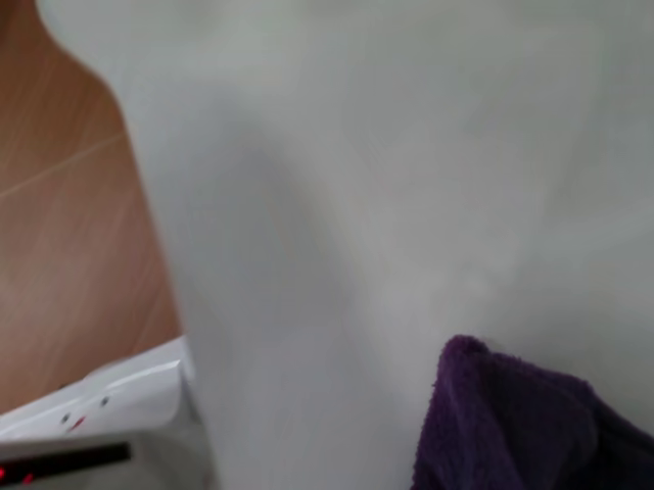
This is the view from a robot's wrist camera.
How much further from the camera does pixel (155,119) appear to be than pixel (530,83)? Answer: 41 mm
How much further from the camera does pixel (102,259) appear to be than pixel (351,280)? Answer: 46 mm
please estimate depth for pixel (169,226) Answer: 255 mm
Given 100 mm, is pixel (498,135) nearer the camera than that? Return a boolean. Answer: False
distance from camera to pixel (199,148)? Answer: 260 mm
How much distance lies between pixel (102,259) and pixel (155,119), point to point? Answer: 67 mm
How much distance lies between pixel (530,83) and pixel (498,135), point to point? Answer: 22 mm
